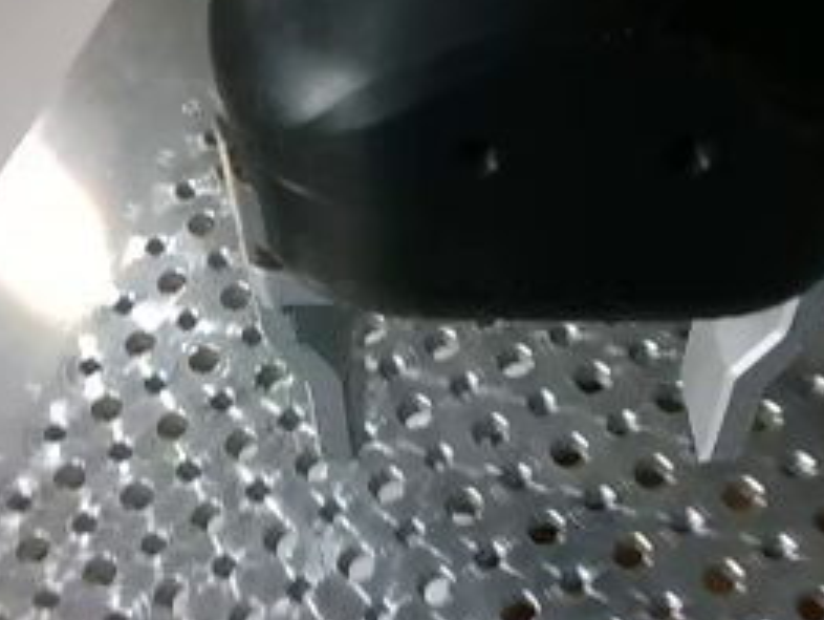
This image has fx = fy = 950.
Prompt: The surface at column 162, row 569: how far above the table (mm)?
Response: 0

